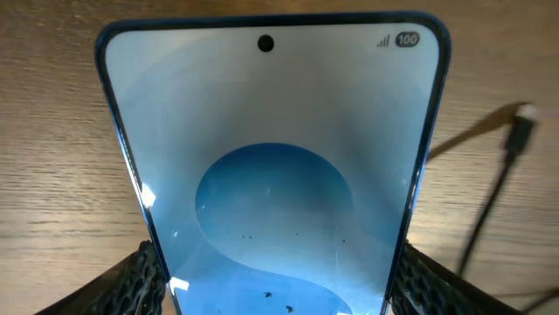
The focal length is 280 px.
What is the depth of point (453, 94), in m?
0.14
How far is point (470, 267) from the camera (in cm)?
20.0
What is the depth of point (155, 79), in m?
0.06
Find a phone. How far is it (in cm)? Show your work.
Position in the image: (271, 175)
Opposite edges: (128, 169), (423, 162)
Size in pixels = sqrt((423 - 128)^2 + (169 - 162)^2) = 295 px
Real size: about 7.6 cm
Depth = focal length * real size / size in pixels = 280 * 7.6 / 295 = 7.2 cm
